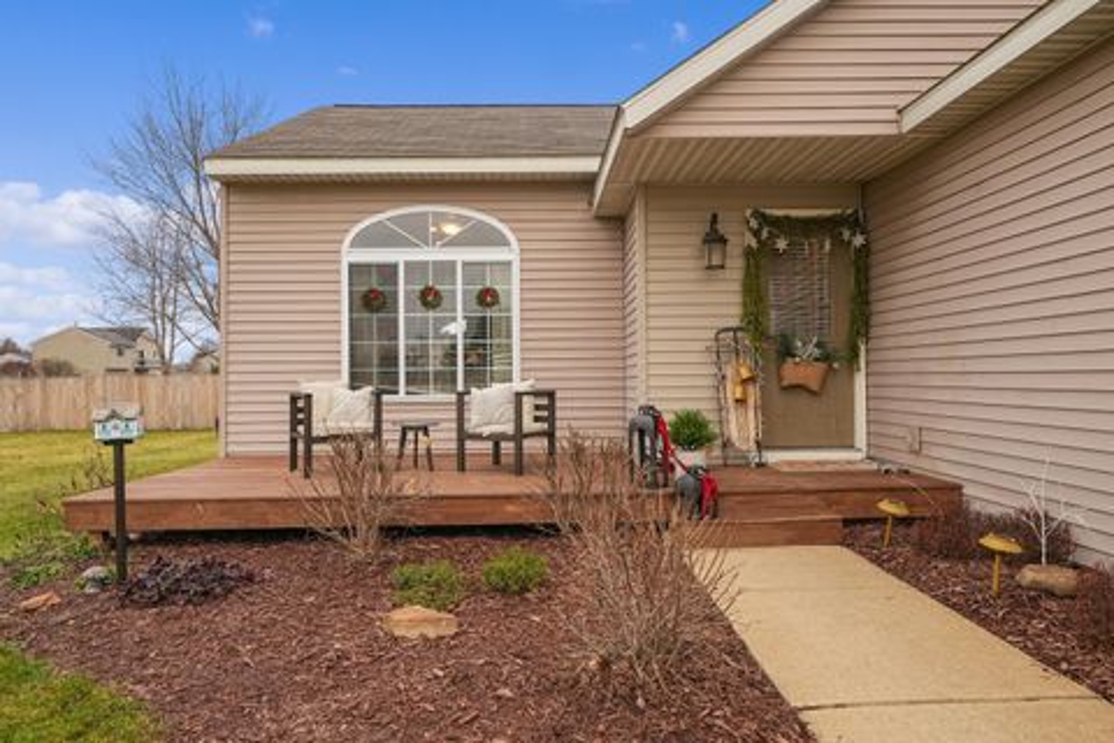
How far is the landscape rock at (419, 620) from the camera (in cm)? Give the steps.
Edge pixels: (380, 622), (459, 622)
Actual size ≈ 32.8 cm
Size in the image = 459 - 380 = 79 px
Focal length ≈ 750 px
Depth = focal length * actual size / size in the image = 750 * 32.8 / 79 = 311.4 cm
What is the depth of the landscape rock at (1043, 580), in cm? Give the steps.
Edge pixels: (1017, 572), (1078, 585)
Actual size ≈ 30.1 cm
Size in the image = sqrt((1078 - 1017)^2 + (585 - 572)^2) = 62 px
Depth = focal length * actual size / size in the image = 750 * 30.1 / 62 = 364.1 cm
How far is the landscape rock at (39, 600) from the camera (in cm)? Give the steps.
Edge pixels: (18, 608), (61, 596)
Actual size ≈ 22.0 cm
Size in the image = sqrt((61 - 18)^2 + (608 - 596)^2) = 45 px
Depth = focal length * actual size / size in the image = 750 * 22.0 / 45 = 366.7 cm
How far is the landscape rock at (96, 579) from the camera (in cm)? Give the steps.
Edge pixels: (76, 581), (111, 581)
Actual size ≈ 18.6 cm
Size in the image = 111 - 76 = 35 px
Depth = focal length * actual size / size in the image = 750 * 18.6 / 35 = 398.6 cm
